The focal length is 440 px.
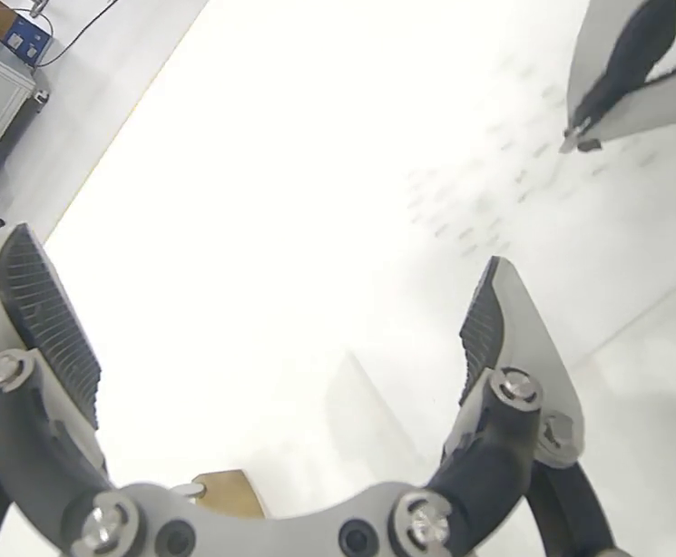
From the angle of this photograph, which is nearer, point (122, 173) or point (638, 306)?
point (638, 306)

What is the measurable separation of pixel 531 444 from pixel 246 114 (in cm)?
30.2

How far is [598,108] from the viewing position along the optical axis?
0.122 m

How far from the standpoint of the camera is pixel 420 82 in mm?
252

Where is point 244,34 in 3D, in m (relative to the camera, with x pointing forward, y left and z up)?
(0.352, 0.079, 0.212)

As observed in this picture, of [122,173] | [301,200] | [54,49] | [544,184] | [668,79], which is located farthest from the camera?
[54,49]

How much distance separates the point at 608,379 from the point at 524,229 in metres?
0.069

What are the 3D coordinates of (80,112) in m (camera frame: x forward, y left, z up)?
(2.139, 1.410, 0.911)

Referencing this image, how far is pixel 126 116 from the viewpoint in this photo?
1.880 m

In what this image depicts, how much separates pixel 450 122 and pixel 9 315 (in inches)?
8.87

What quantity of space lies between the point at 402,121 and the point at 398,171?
3.3cm

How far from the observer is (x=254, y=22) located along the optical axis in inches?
13.78

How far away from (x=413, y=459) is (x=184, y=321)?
0.170 m

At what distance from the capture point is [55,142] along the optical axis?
219.3 cm

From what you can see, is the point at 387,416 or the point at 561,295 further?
the point at 387,416

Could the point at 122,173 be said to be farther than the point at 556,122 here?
Yes

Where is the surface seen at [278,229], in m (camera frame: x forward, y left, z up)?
(0.273, 0.038, 0.031)

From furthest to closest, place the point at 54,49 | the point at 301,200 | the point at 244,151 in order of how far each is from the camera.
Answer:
the point at 54,49 > the point at 244,151 > the point at 301,200

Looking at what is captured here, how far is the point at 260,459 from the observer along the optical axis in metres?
0.236

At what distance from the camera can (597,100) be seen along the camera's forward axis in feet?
0.396

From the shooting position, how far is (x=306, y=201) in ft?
0.881

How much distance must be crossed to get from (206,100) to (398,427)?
0.297 metres

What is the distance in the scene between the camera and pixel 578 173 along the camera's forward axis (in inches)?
7.92
